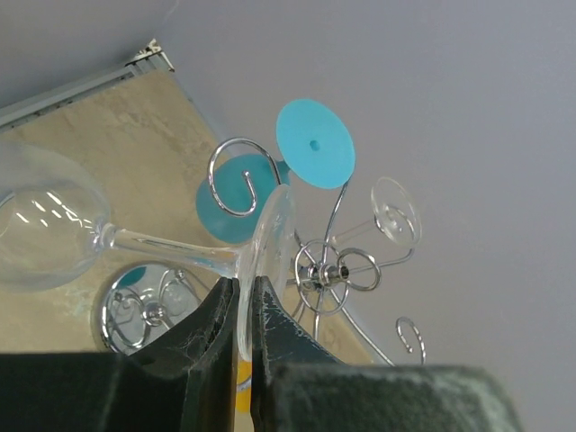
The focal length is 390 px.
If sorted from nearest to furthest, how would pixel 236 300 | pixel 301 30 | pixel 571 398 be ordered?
pixel 236 300 → pixel 301 30 → pixel 571 398

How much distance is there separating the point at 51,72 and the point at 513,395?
90.4 centimetres

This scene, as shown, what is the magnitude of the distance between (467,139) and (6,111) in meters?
0.59

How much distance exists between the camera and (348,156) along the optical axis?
31.6 centimetres

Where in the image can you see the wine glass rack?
[137, 310]

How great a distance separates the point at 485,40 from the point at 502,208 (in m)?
0.21

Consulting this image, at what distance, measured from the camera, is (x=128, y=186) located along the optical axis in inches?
21.40

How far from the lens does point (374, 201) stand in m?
0.35

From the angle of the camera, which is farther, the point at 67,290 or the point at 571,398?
the point at 571,398

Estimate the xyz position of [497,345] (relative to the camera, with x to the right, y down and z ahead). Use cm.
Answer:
(34.8, 21.6, 65.8)

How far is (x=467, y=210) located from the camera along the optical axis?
0.55m

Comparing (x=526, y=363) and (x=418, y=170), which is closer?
(x=418, y=170)

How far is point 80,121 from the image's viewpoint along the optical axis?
523 millimetres

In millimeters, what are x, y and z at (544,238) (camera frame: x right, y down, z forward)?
(336, 30, 520)

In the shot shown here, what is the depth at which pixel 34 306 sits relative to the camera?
1.389ft

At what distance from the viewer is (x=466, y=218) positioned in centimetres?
55.8

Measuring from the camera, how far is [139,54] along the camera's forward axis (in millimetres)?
640

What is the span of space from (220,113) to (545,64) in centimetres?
46.5
